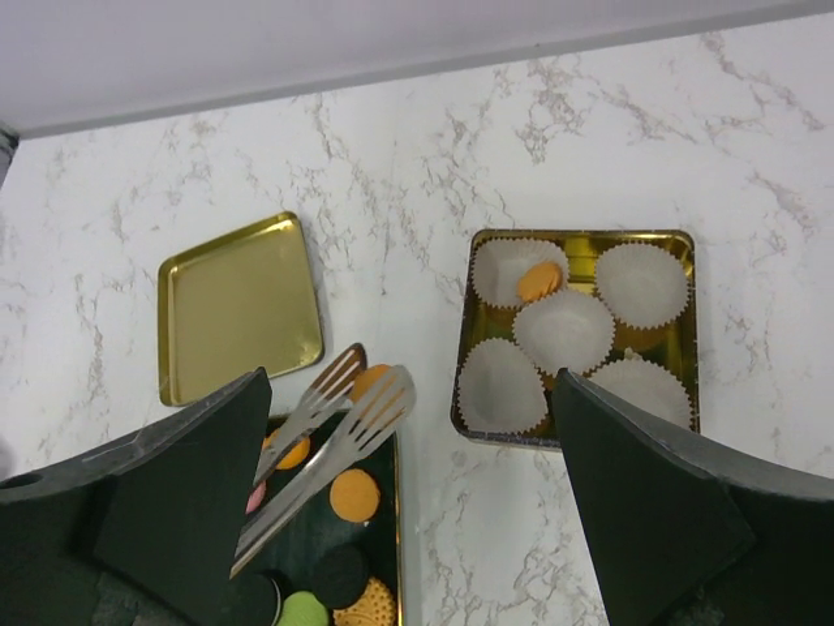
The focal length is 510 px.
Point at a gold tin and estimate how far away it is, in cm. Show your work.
Location: (239, 309)
Edges: (157, 332), (311, 284)
Size in the image = √((311 - 157)² + (332 - 284)²) = 161 px
Real size ≈ 17.4 cm
Depth = focal length × real size / size in the image = 510 × 17.4 / 161 = 55.1 cm
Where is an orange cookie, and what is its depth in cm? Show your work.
Location: (355, 492)
Edges: (337, 514), (372, 479)
Size in the image = √((372 - 337)² + (514 - 479)²) = 49 px
Real size ≈ 4.1 cm
Depth = focal length × real size / size in the image = 510 × 4.1 / 49 = 42.7 cm
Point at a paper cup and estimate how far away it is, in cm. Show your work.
Location: (499, 384)
Edges: (502, 339), (502, 432)
Size in the image = 432 - 339 = 93 px
Real size ≈ 7.4 cm
Depth = focal length × real size / size in the image = 510 × 7.4 / 93 = 40.6 cm
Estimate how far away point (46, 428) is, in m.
0.540
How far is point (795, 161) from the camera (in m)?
0.435
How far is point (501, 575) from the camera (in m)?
0.381
